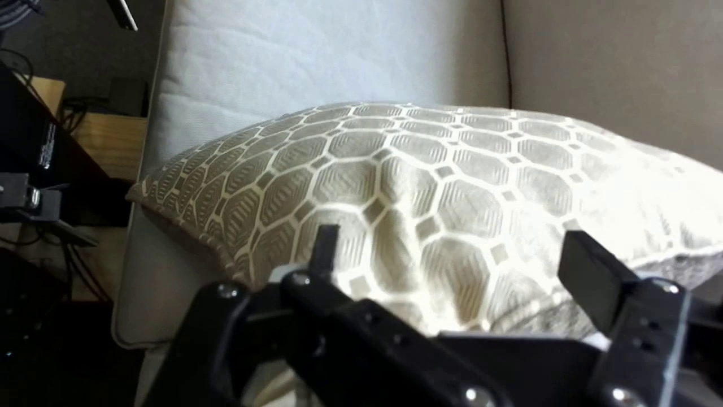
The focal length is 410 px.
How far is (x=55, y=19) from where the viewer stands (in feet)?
3.12

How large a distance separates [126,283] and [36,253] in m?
0.35

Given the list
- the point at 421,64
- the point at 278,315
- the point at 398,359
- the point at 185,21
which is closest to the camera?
the point at 398,359

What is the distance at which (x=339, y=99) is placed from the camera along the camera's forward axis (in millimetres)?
668

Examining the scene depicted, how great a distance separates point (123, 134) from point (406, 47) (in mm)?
598

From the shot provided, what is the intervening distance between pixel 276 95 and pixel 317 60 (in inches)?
3.81

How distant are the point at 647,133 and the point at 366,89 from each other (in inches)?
16.15

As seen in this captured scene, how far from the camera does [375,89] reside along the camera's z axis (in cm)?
69.8

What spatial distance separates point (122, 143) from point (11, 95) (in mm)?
431

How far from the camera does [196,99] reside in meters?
0.59

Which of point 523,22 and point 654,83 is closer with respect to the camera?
point 654,83

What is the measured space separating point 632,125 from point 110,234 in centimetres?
89.8

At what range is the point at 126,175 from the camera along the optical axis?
0.83 metres

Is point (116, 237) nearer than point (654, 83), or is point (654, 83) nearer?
point (654, 83)

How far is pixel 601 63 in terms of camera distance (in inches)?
24.43

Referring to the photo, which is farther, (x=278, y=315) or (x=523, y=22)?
(x=523, y=22)

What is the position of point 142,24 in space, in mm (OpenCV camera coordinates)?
(-544, -444, 1017)

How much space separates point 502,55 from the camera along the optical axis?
2.678ft

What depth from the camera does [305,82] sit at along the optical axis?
65.6cm

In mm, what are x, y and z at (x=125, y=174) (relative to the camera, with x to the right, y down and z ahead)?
(-481, -61, 835)

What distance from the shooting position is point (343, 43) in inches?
27.38

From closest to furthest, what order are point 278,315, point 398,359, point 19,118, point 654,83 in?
point 398,359
point 278,315
point 19,118
point 654,83

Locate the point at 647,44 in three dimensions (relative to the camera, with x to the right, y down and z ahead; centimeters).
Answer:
(38.6, -21.9, 56.7)
